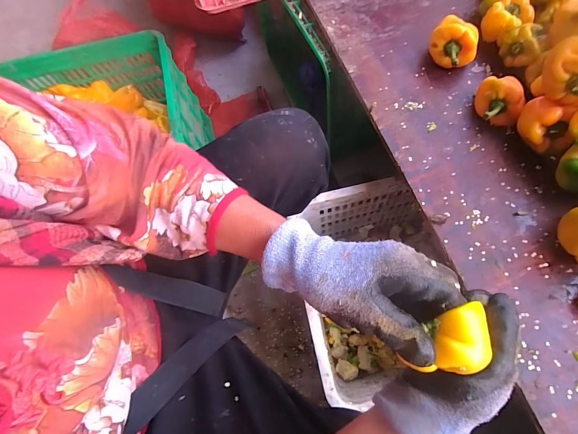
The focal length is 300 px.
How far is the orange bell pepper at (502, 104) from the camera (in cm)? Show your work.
Opposite edges: (473, 102), (525, 102)
True size ≈ 8.7 cm
Size in the image = 525 - 473 = 52 px
Depth = focal length · true size / size in the image = 300 · 8.7 / 52 = 50.2 cm
